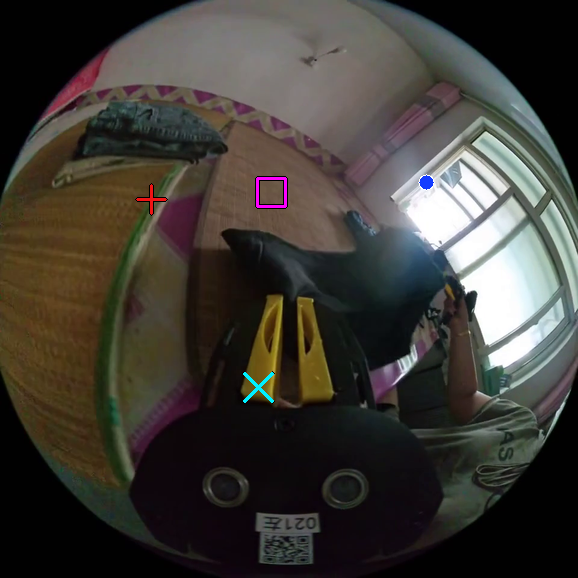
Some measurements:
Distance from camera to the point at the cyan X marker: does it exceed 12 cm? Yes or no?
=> No.
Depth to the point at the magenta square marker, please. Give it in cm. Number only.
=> 46.3
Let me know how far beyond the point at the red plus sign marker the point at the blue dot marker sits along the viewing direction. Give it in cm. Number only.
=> 81.6
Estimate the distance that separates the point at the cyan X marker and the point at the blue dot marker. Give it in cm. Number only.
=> 185.8
